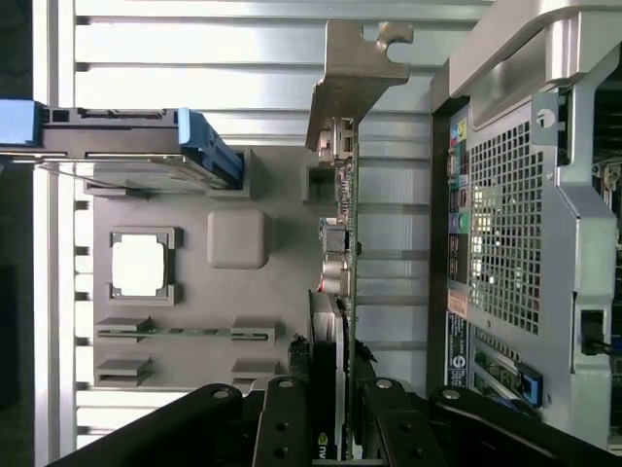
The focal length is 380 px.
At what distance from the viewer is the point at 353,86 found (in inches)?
4.32

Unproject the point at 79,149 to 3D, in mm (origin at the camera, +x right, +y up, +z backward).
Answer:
(-107, 41, -175)

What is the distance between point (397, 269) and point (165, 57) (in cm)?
27.3

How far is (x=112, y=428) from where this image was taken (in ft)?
1.112

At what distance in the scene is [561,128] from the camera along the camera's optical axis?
18.0 centimetres

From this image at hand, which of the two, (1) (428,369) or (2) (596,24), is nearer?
(2) (596,24)

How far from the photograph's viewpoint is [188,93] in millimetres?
331

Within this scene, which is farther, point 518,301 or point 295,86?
point 295,86

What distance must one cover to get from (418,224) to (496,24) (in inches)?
6.43

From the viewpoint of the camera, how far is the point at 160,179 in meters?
0.240

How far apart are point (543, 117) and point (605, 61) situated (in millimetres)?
33

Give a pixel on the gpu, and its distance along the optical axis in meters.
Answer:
(339,242), 0.140 meters

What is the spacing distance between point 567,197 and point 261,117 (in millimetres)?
240

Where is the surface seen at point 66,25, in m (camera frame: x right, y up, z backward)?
(-0.212, 0.185, -0.330)

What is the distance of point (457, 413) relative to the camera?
0.309 feet

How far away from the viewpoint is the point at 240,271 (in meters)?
0.327

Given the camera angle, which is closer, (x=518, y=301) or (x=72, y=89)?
(x=518, y=301)

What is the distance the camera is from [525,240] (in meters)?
0.205
